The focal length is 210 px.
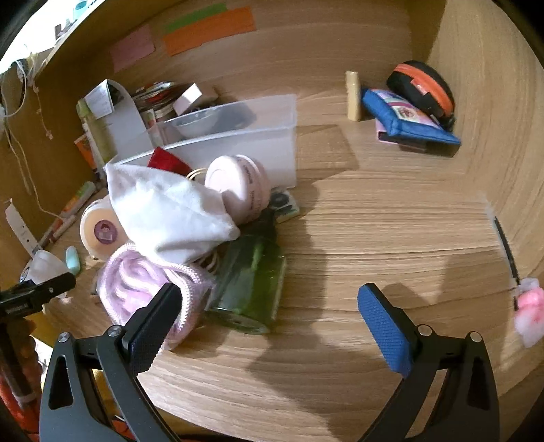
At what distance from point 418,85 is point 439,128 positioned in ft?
0.23

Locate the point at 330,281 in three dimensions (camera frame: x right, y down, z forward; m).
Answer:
(0.041, 0.043, 0.142)

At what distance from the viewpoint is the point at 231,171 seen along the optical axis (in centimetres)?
15.9

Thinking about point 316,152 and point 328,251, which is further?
point 316,152

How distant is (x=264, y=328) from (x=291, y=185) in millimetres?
153

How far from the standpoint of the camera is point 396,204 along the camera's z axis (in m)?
0.18

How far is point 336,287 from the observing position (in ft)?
0.45

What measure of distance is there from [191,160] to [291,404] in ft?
0.75

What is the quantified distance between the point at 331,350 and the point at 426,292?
8.1cm

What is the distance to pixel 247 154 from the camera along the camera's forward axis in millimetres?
201

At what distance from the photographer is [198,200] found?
0.13 metres

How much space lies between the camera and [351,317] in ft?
0.39

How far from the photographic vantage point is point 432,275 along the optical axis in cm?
12.5

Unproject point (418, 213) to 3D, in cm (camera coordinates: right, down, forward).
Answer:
(14.3, -0.9, 17.2)

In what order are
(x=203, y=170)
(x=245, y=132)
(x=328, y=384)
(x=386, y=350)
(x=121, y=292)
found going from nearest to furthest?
(x=386, y=350) → (x=328, y=384) → (x=121, y=292) → (x=245, y=132) → (x=203, y=170)

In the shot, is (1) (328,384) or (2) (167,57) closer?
(1) (328,384)

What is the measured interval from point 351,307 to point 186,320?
0.344 ft

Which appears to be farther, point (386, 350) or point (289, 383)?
point (289, 383)

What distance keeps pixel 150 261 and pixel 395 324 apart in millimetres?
178

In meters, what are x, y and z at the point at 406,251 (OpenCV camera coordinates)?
(0.108, 0.024, 0.145)

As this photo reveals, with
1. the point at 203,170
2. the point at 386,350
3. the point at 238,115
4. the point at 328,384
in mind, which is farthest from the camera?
the point at 238,115

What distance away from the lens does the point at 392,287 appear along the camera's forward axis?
0.13 m

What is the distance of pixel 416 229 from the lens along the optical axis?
0.16 metres
